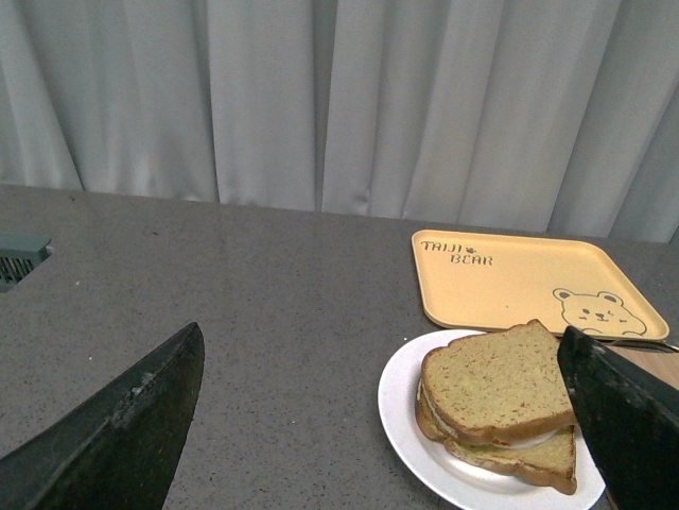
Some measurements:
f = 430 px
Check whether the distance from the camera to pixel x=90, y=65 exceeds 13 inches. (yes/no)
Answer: yes
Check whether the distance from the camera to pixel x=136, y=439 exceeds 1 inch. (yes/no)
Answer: yes
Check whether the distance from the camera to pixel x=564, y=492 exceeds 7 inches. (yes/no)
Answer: yes
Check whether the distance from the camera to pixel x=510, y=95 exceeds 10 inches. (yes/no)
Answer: yes
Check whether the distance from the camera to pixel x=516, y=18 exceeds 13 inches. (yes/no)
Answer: yes
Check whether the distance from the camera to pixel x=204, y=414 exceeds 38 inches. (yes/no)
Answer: no
